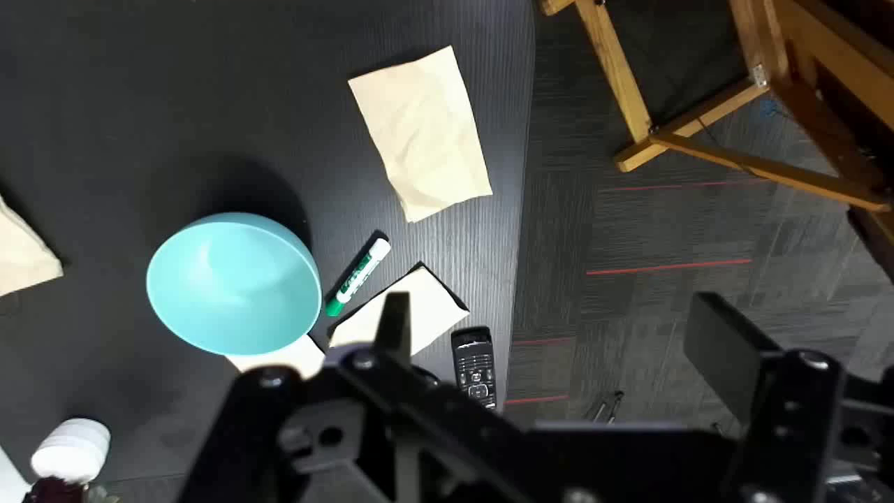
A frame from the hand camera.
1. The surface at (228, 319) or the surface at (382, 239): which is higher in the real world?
the surface at (228, 319)
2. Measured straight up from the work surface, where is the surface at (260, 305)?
around 0.016 m
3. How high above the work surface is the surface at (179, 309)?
around 0.058 m
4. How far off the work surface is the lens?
around 0.516 m
